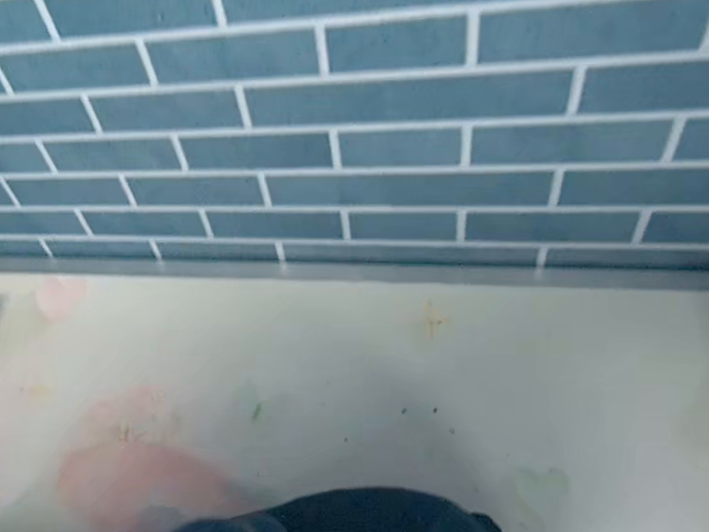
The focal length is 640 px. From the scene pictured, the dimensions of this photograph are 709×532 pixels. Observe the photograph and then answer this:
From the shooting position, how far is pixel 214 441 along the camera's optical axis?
47.7 centimetres

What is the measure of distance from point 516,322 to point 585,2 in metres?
0.221

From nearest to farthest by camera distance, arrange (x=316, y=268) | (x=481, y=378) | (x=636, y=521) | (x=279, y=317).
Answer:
(x=636, y=521) < (x=481, y=378) < (x=279, y=317) < (x=316, y=268)

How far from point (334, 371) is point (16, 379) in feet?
0.905

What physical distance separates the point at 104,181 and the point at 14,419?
204mm

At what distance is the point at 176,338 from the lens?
1.749ft

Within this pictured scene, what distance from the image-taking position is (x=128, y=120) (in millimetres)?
480

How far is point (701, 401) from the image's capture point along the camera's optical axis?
0.481m

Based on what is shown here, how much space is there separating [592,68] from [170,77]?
0.897 ft

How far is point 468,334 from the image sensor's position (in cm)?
51.8

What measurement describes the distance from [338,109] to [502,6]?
121mm

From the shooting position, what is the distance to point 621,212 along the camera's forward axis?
0.520 metres

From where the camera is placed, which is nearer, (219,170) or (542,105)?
(542,105)

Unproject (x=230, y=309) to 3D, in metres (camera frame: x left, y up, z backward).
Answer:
(0.110, -0.035, -0.548)

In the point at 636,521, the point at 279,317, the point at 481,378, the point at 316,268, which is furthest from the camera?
the point at 316,268

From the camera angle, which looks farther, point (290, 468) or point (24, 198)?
point (24, 198)

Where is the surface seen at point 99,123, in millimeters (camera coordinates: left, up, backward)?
(204, 106, -484)

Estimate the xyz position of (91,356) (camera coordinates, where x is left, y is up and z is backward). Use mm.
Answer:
(228, -74, -528)

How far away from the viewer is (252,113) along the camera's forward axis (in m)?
0.469

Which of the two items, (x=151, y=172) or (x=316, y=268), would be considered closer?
(x=151, y=172)

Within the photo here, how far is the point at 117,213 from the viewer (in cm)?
56.8

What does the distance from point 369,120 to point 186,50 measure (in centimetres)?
13.7

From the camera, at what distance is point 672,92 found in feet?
1.438
